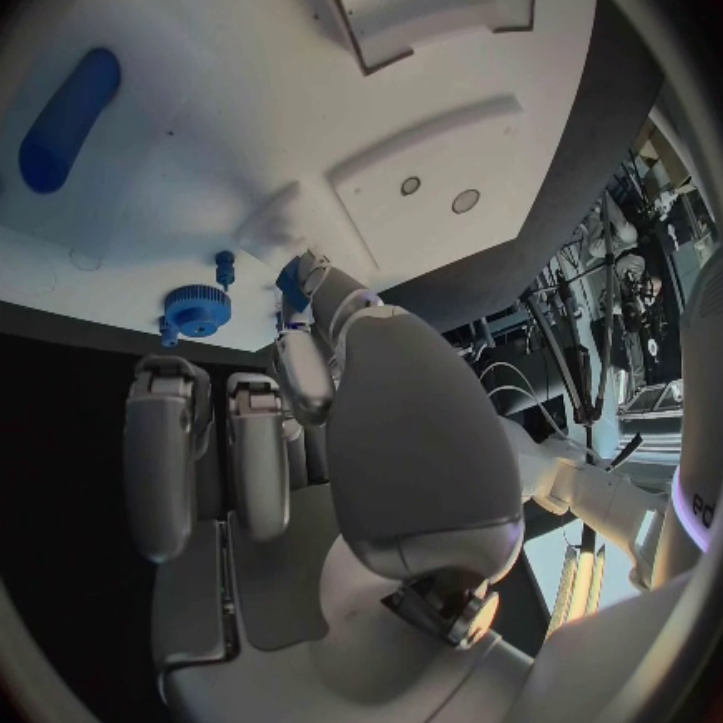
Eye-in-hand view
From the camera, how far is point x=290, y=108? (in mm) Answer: 66
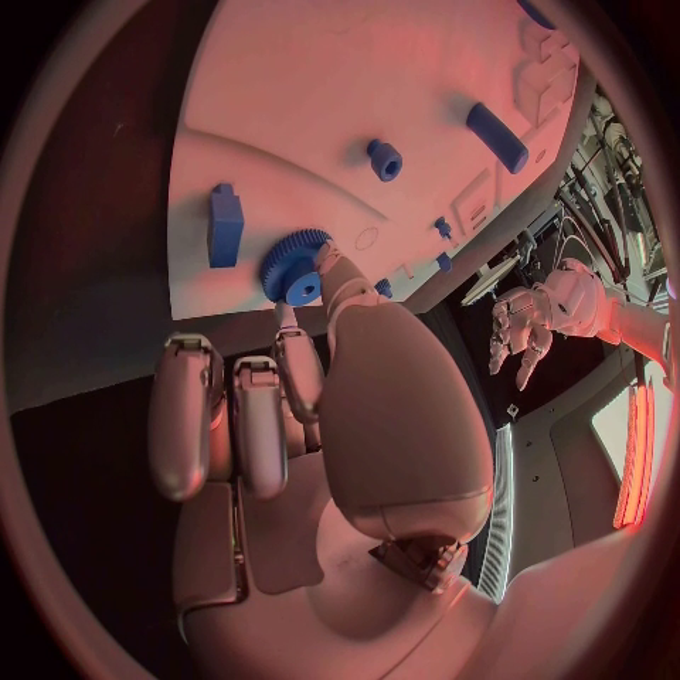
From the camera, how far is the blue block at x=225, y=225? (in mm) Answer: 60
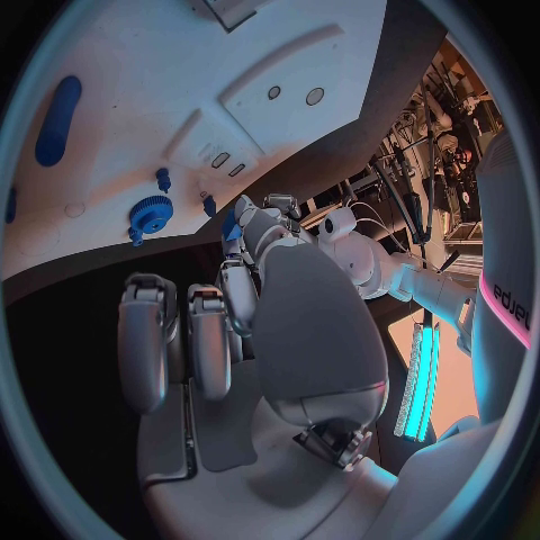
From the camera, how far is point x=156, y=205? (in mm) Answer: 149
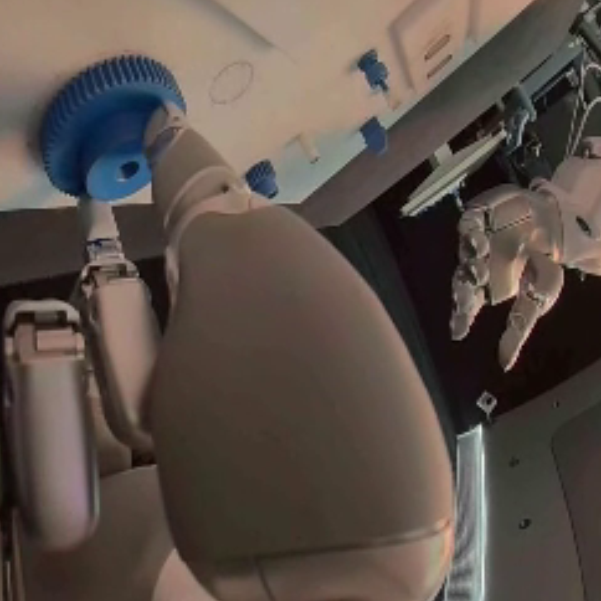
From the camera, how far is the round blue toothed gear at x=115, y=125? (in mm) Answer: 92
